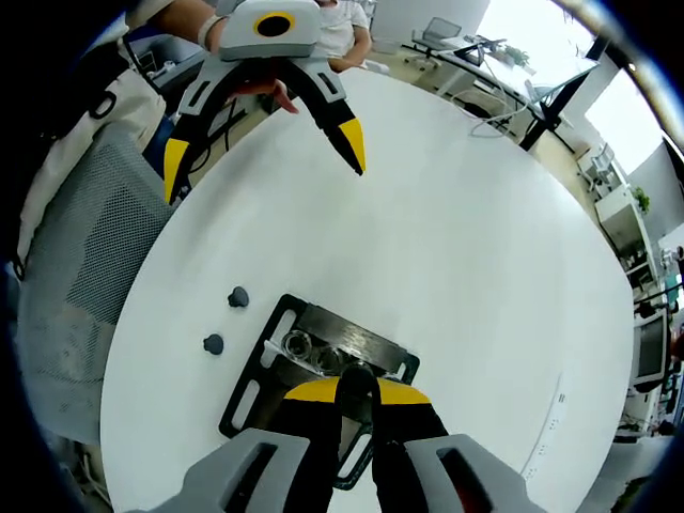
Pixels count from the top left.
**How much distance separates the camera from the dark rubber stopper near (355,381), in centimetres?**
The dark rubber stopper near (355,381) is at a depth of 11.6 cm.

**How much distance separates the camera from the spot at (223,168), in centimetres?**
The spot at (223,168) is at a depth of 23.6 cm.

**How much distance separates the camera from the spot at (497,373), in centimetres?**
The spot at (497,373) is at a depth of 19.5 cm.

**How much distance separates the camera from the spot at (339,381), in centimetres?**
The spot at (339,381) is at a depth of 10.4 cm.

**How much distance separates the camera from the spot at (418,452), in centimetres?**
The spot at (418,452) is at a depth of 4.8 cm.

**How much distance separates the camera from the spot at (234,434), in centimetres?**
The spot at (234,434) is at a depth of 14.3 cm.

